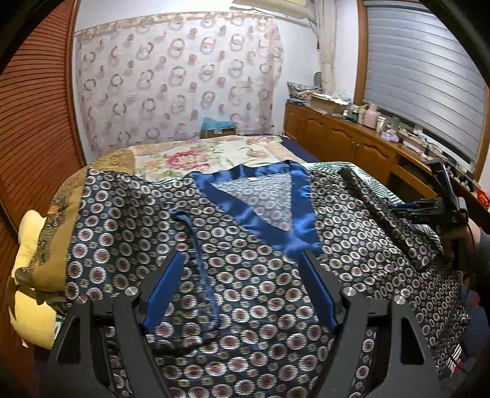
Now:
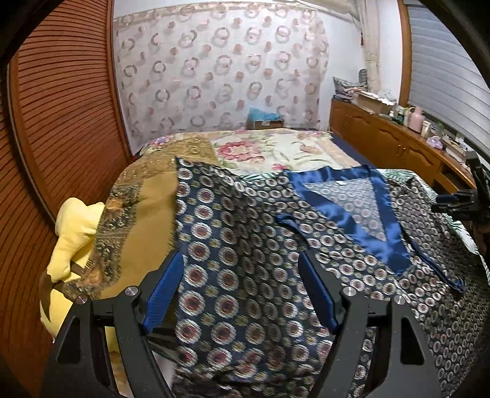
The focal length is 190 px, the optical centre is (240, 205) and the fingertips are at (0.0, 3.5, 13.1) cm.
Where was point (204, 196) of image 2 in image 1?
[100, 196]
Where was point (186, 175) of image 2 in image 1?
[90, 181]
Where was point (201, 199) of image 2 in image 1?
[98, 198]
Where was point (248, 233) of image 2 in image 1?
[136, 226]
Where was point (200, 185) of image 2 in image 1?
[98, 188]
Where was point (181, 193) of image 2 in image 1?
[84, 195]
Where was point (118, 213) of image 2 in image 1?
[54, 216]
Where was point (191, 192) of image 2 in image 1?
[92, 194]
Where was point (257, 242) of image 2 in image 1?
[145, 233]
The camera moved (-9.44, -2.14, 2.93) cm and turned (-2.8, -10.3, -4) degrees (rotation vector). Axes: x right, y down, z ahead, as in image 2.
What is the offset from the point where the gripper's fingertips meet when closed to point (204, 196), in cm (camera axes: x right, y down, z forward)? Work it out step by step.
In image 1: (100, 196)
Lens distortion: too large to triangulate
Depth: about 17.6 cm
Right of the camera = (x - centre x) * depth / focal length = (204 - 240) * 17.6 / 190 = -3.3 cm
Down from the camera = (y - centre y) * depth / focal length = (196 - 205) * 17.6 / 190 = -0.8 cm
Offset = (right, down, depth) - fingertips = (-3.3, -0.8, 17.6) - (0.0, 3.5, 13.1) = (-3.3, -4.3, 4.5) cm
Between the fingers? no
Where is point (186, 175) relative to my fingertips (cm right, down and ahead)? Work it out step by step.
In image 1: (90, 181)
Lens distortion: too large to triangulate
Depth: about 18.0 cm
Right of the camera = (x - centre x) * depth / focal length = (186 - 240) * 18.0 / 190 = -5.1 cm
Down from the camera = (y - centre y) * depth / focal length = (175 - 205) * 18.0 / 190 = -2.8 cm
Offset = (right, down, depth) - fingertips = (-5.1, -2.8, 18.0) - (0.0, 3.5, 13.1) = (-5.1, -6.3, 4.9) cm
Between the fingers? no
